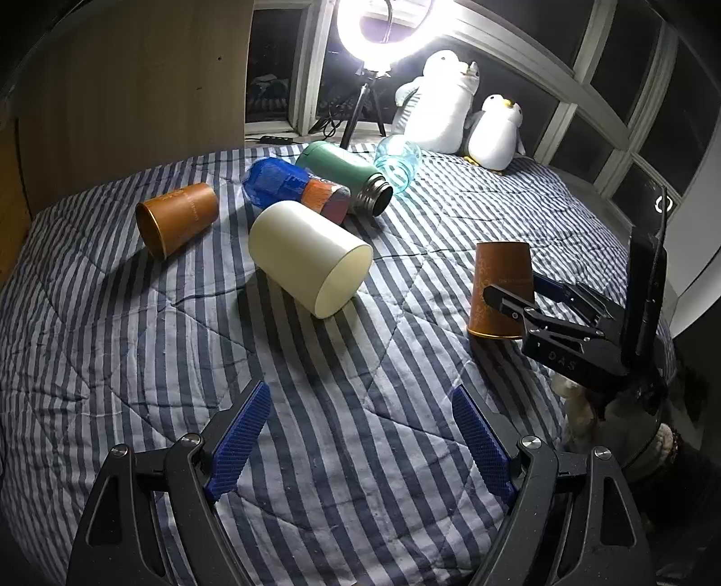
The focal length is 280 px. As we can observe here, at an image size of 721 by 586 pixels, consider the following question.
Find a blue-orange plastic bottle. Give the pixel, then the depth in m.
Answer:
(293, 189), 0.280 m

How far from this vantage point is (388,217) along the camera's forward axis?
374 mm

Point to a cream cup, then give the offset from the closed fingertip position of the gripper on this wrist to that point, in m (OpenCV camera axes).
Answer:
(311, 257), offset (-0.038, -0.073, 0.080)

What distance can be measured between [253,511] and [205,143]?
556 mm

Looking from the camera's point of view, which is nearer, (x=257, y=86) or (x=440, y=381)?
(x=440, y=381)

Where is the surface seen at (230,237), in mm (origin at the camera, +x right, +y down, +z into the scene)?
(-154, -82, 296)

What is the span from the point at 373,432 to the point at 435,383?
0.241 ft

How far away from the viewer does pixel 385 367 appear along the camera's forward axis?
0.24 metres

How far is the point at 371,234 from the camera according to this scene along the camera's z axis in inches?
13.49

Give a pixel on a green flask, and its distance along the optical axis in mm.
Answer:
(347, 176), 315 mm

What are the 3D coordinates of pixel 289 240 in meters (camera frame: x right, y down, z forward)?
(-0.058, -0.055, 0.219)

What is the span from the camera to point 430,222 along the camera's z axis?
15.27 inches

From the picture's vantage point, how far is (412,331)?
26.7 centimetres

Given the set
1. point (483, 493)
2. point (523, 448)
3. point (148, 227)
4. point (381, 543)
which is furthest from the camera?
point (148, 227)

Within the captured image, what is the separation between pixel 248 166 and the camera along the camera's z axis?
39.9 centimetres

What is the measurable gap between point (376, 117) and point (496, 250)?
22.23 inches

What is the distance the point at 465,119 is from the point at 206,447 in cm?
78.2

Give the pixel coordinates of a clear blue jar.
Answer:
[399,162]

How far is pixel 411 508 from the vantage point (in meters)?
0.17

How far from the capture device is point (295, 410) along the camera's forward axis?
201mm

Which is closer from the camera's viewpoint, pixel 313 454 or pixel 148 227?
pixel 313 454
